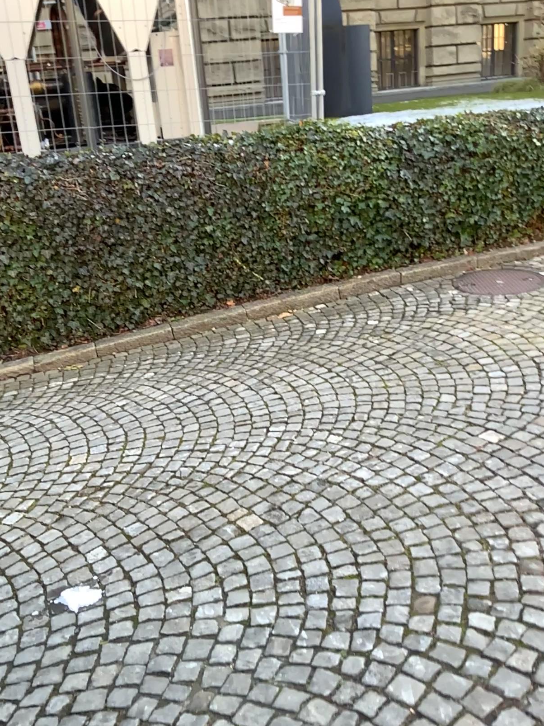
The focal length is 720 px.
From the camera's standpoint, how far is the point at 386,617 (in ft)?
8.07

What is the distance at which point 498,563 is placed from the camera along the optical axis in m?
2.67

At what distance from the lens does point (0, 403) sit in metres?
5.01

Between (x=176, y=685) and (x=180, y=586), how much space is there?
53cm

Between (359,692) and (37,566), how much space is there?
1570 mm

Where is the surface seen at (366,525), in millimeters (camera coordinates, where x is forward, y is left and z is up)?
(3031, -396, -682)

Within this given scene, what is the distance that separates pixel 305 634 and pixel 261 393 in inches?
87.7

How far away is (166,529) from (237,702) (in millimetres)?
1130

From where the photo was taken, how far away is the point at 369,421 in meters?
4.00

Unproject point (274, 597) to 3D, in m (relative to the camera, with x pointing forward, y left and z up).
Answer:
(2.66, -0.01, -0.85)

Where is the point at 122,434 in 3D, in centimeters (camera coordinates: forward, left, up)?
(428, 88, -42)

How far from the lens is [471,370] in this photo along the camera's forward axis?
176 inches

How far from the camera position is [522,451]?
3454 mm

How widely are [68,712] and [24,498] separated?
5.30 ft

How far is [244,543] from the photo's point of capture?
3043 mm

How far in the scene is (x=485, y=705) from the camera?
206cm

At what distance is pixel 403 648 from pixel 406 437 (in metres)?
1.56

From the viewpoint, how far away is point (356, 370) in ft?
15.4
